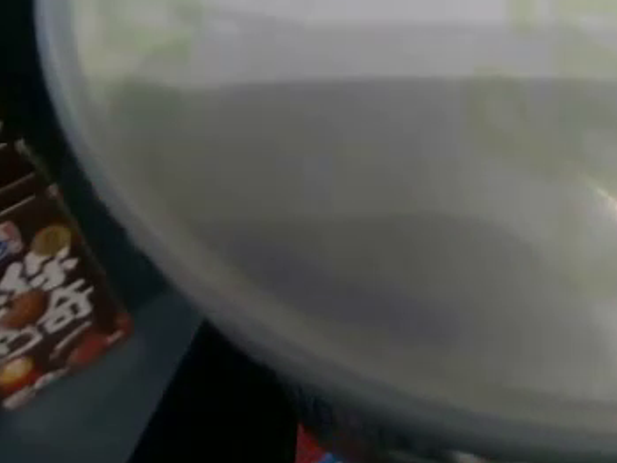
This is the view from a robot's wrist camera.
how far away is the spot at x=34, y=258 from the camera in this shot
[a] 15.2 cm [b] 3.8 cm [c] 30.4 cm [d] 7.5 cm
Answer: c
So how far away from us is the spot at x=68, y=248 in this picture?
[a] 52.5 cm [b] 31.6 cm [c] 19.0 cm [d] 87.3 cm
Answer: b
How much deeper does the spot at x=60, y=400 sit in the image than the spot at x=53, y=221?
[a] 7.6 cm [b] 31.3 cm [c] 15.5 cm [d] 3.8 cm
Answer: a
How far off is the spot at x=25, y=60 from the spot at x=53, y=221?
[a] 8.9 cm [b] 18.9 cm
Answer: b
Find the distance between the spot at x=25, y=60 and the camera.
[a] 25.1 cm [b] 42.8 cm
Answer: b
How far would I have to move to get from the spot at x=34, y=258 to the spot at x=68, y=248 in a straight line, in centimetres?
Answer: 1.7 cm
If you stretched a string from the spot at x=75, y=370 straight to the spot at x=89, y=412, how long would it be?
[a] 3.1 cm [b] 1.5 cm
Answer: a
Estimate the distance between the camera and the spot at x=75, y=370.
[a] 38.6 cm [b] 72.7 cm
Answer: a
